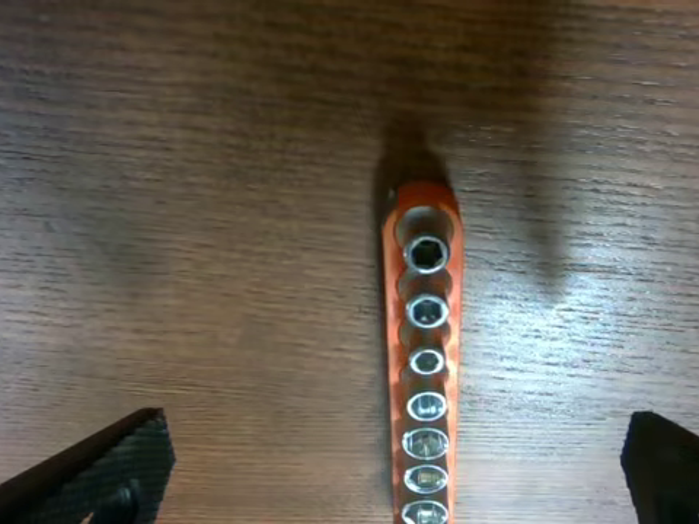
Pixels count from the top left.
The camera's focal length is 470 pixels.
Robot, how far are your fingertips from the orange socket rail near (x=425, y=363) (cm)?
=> 1.6 cm
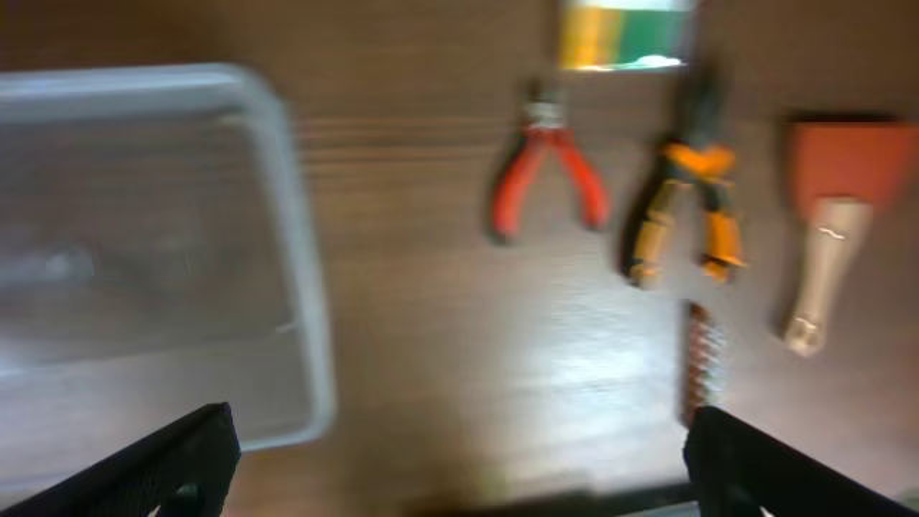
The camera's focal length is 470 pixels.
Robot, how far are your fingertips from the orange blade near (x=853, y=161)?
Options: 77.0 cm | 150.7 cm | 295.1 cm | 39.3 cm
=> 39.3 cm
